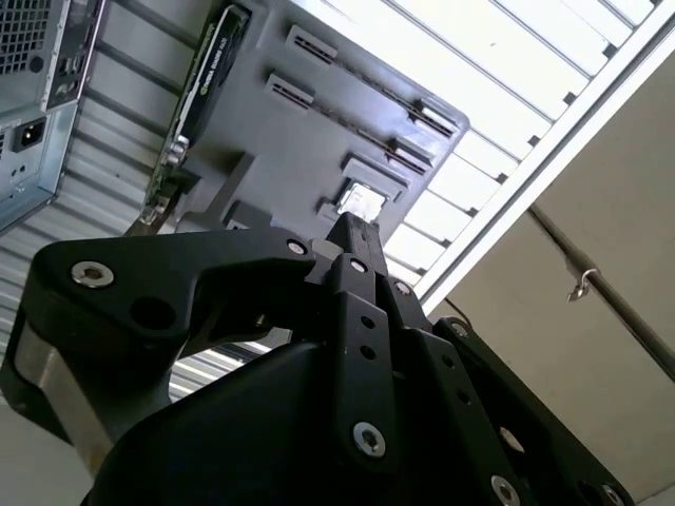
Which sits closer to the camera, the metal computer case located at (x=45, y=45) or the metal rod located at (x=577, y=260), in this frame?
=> The metal computer case.
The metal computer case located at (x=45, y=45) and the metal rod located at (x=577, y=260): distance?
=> ~0.585 m.
